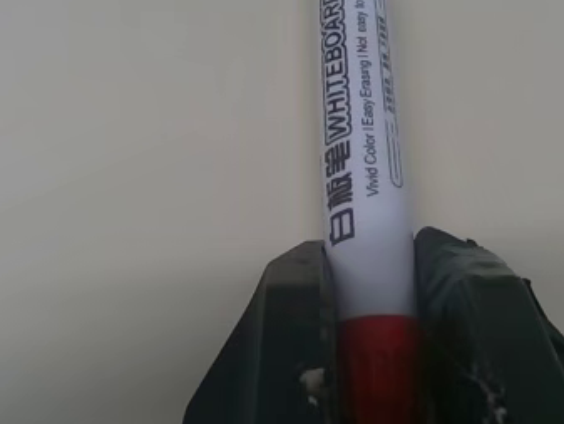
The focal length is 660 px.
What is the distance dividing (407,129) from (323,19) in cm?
2.5

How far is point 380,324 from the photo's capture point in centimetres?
8.9

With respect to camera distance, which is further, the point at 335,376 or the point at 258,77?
the point at 258,77

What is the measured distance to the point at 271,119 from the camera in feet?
0.408

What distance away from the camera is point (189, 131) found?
0.124 meters

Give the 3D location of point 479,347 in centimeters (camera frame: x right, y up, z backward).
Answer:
(2.0, -1.4, -6.7)

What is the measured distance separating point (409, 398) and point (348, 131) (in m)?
0.041

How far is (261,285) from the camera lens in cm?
8.0

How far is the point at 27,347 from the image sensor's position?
10.5 centimetres

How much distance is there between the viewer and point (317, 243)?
0.097m

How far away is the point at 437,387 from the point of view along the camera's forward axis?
8.1 centimetres

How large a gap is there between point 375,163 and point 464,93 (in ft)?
0.129

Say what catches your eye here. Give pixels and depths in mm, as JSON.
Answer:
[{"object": "red marker", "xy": [360, 151], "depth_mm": 100}]

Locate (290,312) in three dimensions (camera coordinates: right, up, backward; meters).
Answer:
(0.001, -0.011, -0.073)

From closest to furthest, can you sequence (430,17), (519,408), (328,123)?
1. (519,408)
2. (328,123)
3. (430,17)

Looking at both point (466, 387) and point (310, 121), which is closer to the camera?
point (466, 387)

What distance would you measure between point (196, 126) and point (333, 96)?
0.098 feet

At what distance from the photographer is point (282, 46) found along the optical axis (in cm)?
13.4
